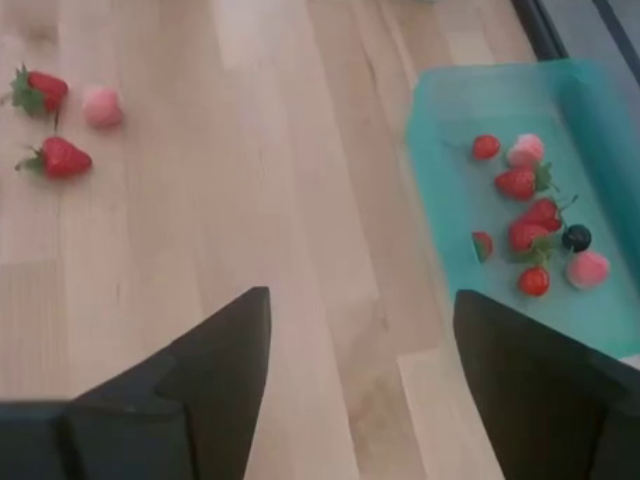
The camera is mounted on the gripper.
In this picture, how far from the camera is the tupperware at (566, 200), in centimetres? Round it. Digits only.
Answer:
43
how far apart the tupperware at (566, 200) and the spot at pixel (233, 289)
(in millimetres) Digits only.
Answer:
322
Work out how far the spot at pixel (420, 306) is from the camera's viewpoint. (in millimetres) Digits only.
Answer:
371
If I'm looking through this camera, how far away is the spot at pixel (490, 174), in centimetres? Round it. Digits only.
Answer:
43
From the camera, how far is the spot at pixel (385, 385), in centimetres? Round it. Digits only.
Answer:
34
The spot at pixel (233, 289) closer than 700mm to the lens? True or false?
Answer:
true
